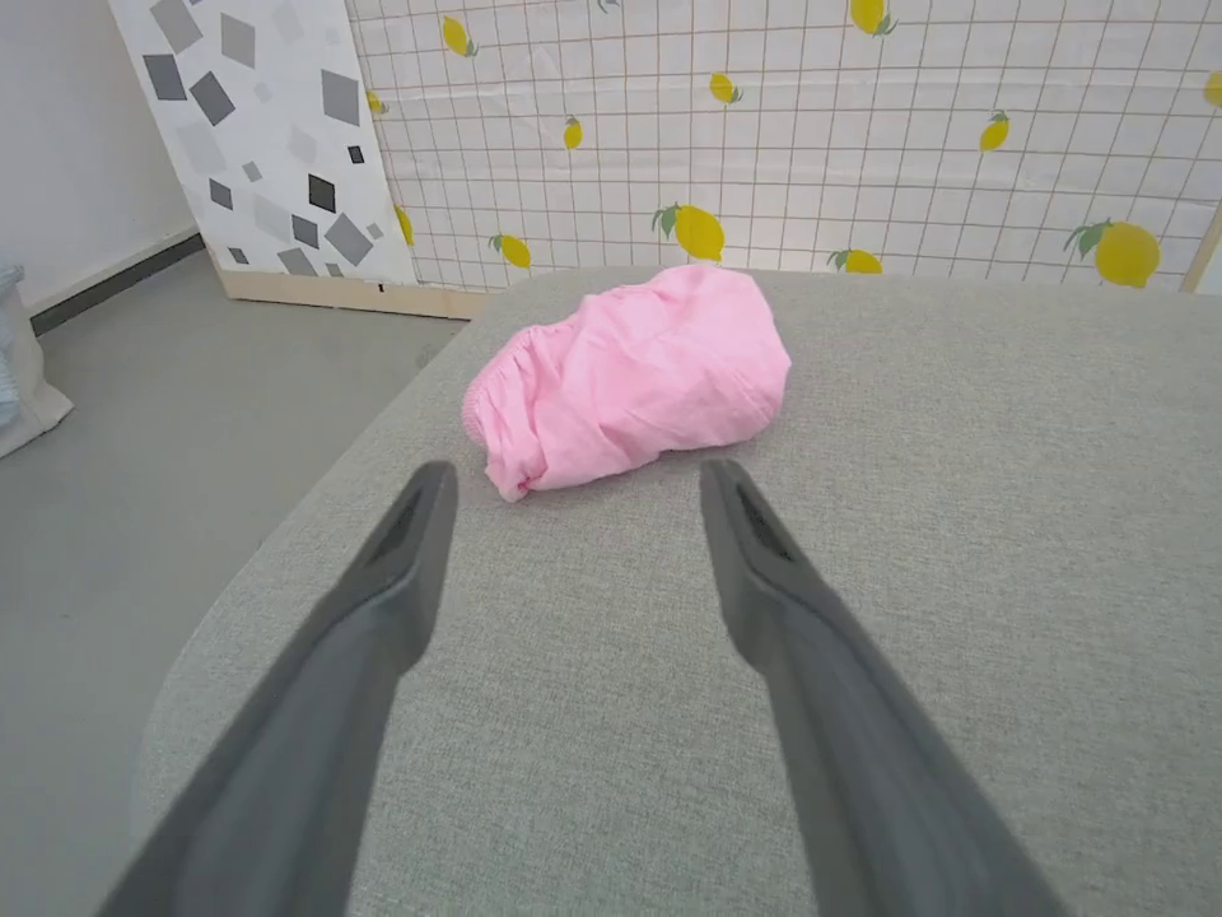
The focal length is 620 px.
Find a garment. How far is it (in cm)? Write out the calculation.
Pixel: (633, 375)
Edge pixels: (463, 420), (778, 336)
Span in the image = sqrt((778 - 463)^2 + (420 - 336)^2) = 326 px
Real span ≈ 16.2 cm
Depth = focal length * real span / span in the image = 620 * 16.2 / 326 = 30.8 cm
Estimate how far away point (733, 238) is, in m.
0.996
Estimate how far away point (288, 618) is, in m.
0.296
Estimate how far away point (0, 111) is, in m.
1.327
